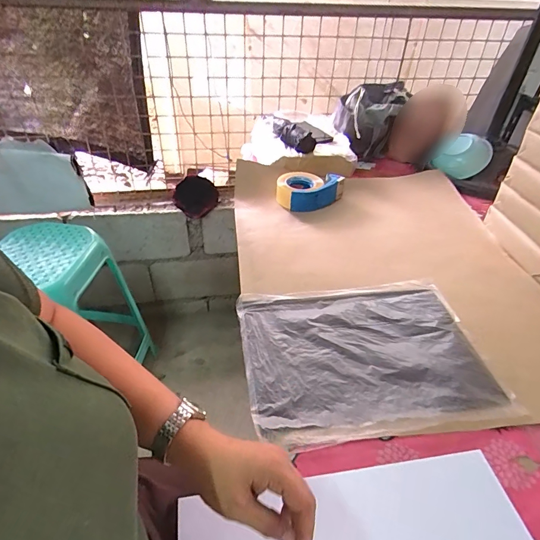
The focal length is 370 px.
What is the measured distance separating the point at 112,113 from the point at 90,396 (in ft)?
3.636

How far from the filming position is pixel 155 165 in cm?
125.1

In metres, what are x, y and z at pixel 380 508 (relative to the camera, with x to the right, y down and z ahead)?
(0.125, 0.270, 0.424)

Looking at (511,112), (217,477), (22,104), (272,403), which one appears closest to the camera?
(217,477)

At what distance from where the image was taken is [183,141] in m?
1.218

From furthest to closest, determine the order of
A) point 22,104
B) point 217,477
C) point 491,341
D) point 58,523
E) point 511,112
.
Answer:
point 511,112 → point 22,104 → point 491,341 → point 217,477 → point 58,523

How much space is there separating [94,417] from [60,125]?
114.3cm

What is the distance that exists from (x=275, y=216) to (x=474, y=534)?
2.255ft

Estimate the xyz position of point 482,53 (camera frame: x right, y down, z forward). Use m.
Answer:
(0.666, -0.678, 1.179)

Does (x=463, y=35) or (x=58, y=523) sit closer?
(x=58, y=523)

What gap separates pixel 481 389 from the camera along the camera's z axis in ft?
1.838

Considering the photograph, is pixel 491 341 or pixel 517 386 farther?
pixel 491 341

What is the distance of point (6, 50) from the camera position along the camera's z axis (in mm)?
982

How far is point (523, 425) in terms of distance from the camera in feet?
1.742

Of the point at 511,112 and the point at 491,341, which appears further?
the point at 511,112

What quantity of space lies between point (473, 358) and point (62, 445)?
603 mm

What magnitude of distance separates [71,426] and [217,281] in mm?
1279

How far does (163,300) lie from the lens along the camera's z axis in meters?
1.530

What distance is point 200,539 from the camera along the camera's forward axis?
396 mm

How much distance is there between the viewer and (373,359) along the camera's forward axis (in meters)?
0.606

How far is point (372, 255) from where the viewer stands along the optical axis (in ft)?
2.672

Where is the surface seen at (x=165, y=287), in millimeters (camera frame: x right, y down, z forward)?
(-420, 71, 1509)

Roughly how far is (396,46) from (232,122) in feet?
1.779
